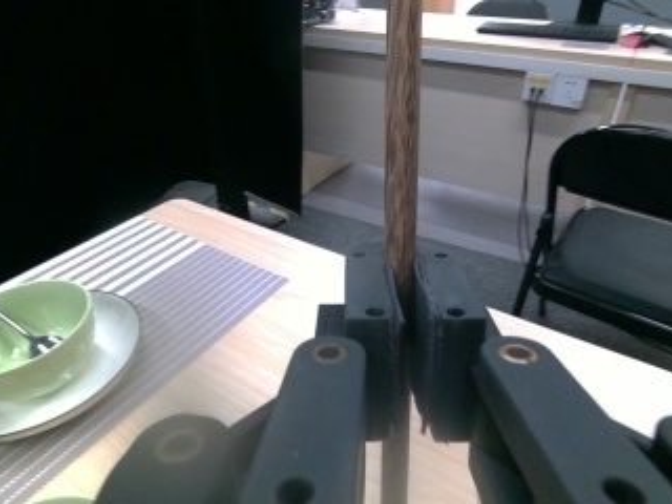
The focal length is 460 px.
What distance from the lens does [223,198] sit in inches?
72.75

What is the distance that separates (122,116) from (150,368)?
1.381 metres

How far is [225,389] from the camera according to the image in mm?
432

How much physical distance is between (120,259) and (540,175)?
1.288 meters

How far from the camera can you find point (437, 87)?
1497 millimetres

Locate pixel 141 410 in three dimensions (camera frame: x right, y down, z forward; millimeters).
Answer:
(-175, 143, 417)

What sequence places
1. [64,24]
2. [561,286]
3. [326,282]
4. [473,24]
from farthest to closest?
[473,24] → [64,24] → [561,286] → [326,282]

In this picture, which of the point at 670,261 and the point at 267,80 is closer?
the point at 670,261

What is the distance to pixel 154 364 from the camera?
462 mm

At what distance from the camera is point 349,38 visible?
159.0cm

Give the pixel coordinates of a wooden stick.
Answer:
(400, 127)

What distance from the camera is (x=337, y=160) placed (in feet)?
7.417

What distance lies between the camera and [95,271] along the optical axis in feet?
1.959

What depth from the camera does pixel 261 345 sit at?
477 mm

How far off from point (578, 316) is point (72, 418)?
135.7cm

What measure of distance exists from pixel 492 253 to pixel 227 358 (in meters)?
1.427

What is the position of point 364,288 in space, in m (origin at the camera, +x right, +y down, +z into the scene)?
(0.006, 0.007, 0.089)

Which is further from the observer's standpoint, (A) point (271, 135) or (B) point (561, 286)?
(A) point (271, 135)
